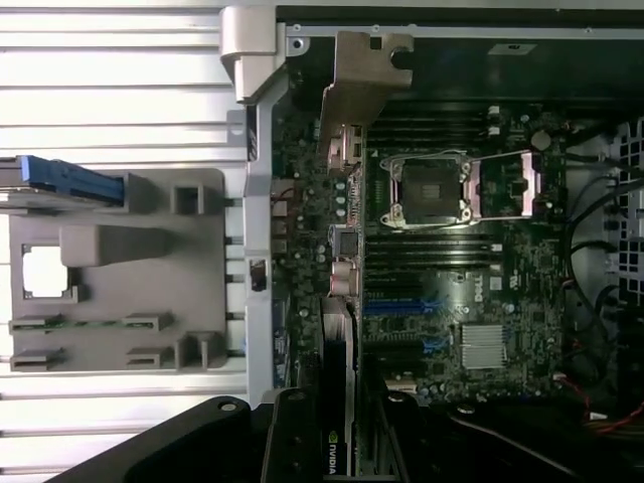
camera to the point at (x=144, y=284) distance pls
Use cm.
approx. 41.1 centimeters
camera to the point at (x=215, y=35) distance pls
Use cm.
approx. 40.9 centimeters
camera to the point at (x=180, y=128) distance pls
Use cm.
approx. 41.3 centimeters
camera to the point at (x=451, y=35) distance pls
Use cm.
approx. 24.9 centimeters
